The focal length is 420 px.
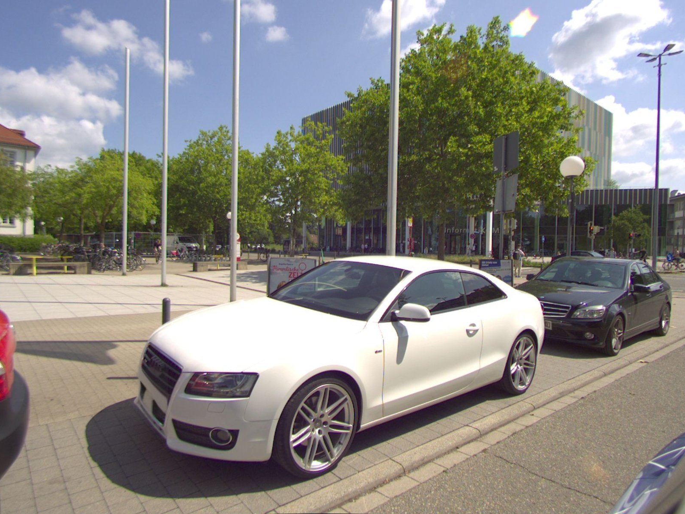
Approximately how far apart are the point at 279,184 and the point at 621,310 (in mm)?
26356

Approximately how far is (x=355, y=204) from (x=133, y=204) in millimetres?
11557

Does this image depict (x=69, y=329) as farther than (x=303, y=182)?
No

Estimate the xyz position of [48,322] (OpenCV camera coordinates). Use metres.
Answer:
(-5.44, 1.16, 7.60)

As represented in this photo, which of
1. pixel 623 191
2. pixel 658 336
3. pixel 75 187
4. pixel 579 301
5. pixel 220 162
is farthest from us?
pixel 623 191

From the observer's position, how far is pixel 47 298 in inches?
422

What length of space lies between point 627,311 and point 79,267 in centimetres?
1997

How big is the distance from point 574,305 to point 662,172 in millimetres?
29997

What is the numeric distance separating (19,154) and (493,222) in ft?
192

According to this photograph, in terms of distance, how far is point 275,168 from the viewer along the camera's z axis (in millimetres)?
29037

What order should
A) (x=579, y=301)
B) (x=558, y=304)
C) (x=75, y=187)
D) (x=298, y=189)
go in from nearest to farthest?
(x=558, y=304)
(x=579, y=301)
(x=75, y=187)
(x=298, y=189)

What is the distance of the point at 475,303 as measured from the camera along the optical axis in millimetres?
4135

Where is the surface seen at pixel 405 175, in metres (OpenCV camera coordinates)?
(3.11, -3.90, 21.26)

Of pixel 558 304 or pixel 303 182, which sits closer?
pixel 558 304

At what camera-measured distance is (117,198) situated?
21942 millimetres

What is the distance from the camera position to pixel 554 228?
6759 centimetres

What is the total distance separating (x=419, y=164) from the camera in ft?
67.4

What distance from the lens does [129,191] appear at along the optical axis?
2210 cm

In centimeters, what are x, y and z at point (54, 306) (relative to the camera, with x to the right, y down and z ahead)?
(-665, 110, 948)

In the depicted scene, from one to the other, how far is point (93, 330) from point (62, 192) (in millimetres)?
23152

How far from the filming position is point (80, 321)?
7.83m

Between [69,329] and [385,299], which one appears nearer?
[385,299]

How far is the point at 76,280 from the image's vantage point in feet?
52.1
